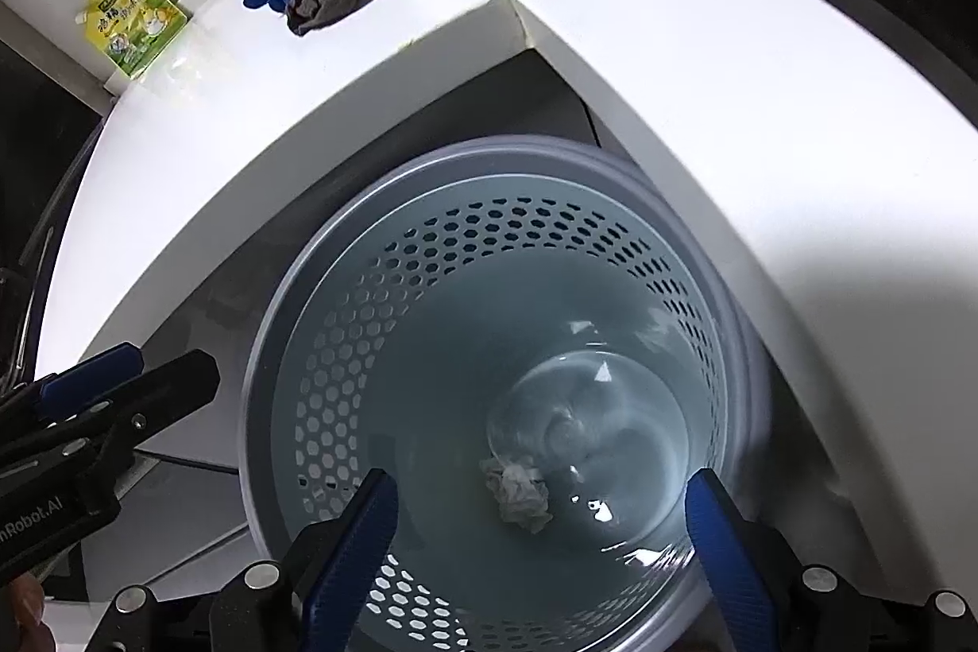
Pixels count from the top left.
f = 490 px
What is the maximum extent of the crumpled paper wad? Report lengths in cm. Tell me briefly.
Estimated 7.1cm.
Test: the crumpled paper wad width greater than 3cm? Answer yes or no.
yes
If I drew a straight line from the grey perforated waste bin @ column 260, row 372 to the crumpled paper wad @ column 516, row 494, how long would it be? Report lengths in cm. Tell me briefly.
~23.7cm
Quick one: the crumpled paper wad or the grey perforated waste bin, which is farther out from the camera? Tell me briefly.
Probably the crumpled paper wad.
